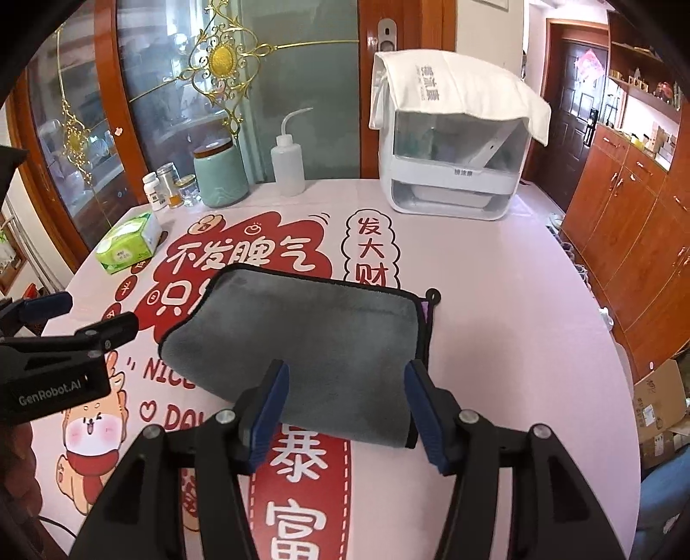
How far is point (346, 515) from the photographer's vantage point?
17.7 cm

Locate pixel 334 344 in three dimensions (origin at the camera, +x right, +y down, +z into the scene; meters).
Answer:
(-0.013, 0.052, 0.282)

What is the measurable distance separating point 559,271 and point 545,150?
2.996m

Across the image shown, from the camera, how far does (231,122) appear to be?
480 mm

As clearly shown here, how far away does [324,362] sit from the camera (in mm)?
266

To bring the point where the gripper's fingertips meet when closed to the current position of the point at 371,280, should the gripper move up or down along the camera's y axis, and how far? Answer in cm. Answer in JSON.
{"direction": "up", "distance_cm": 5.8}

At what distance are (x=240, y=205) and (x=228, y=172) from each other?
0.265 feet

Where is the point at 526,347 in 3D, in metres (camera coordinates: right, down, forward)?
(0.232, 0.066, 0.277)

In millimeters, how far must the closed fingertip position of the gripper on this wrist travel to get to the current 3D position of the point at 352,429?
123

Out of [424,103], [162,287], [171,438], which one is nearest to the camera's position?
[171,438]

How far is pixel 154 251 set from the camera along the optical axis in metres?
0.430

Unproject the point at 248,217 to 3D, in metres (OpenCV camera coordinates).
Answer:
(-0.191, -0.155, 0.478)

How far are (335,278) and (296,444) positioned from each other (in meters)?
0.221

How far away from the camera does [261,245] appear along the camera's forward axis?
16.41 inches

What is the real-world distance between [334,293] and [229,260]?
19.4cm

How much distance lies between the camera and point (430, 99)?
0.891 ft

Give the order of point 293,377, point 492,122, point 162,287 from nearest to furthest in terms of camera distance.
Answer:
point 293,377, point 492,122, point 162,287

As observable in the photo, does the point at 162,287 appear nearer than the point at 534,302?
No

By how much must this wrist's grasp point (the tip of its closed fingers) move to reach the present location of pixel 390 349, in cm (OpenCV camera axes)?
(4.6, 2.0, 14.6)

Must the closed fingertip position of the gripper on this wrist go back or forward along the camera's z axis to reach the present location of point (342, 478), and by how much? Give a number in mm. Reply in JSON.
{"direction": "forward", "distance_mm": 72}

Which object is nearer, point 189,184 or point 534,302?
point 534,302

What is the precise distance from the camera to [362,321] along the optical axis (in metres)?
0.303

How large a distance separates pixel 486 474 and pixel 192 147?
770 millimetres

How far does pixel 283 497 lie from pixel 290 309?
0.215m

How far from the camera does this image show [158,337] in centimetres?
30.2

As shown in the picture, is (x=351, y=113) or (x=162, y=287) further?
(x=351, y=113)

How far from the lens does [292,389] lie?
0.797 ft
